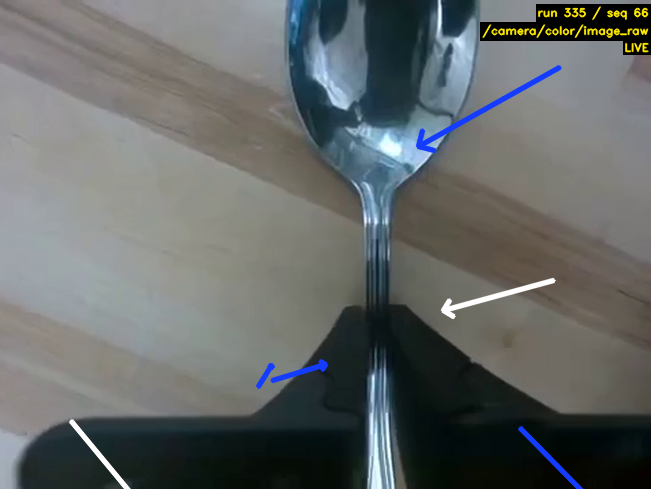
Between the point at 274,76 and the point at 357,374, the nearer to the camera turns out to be the point at 357,374.
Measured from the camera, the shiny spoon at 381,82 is 9.5 centimetres away.
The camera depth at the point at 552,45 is 9.9 centimetres.
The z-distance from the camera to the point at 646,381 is 11.3 centimetres.
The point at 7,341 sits 11.6 centimetres from the camera.
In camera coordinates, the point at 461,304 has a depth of 11.1 centimetres.
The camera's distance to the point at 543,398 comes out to 11.5 centimetres.
